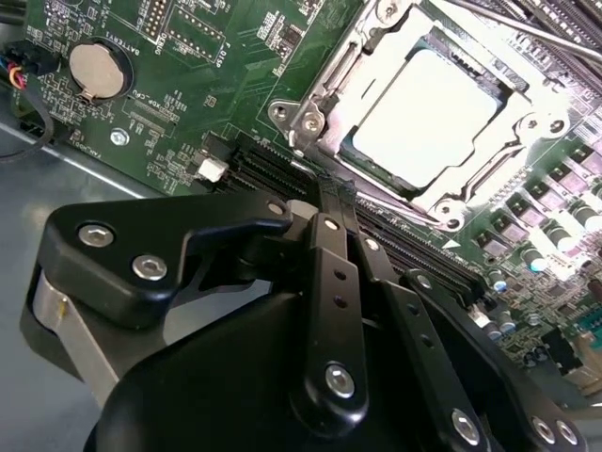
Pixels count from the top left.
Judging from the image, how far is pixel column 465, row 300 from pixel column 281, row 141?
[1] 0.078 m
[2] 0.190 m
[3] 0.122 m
3

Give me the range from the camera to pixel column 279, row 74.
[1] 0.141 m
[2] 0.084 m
1

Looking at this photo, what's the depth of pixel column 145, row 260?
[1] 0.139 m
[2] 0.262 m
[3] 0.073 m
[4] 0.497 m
3

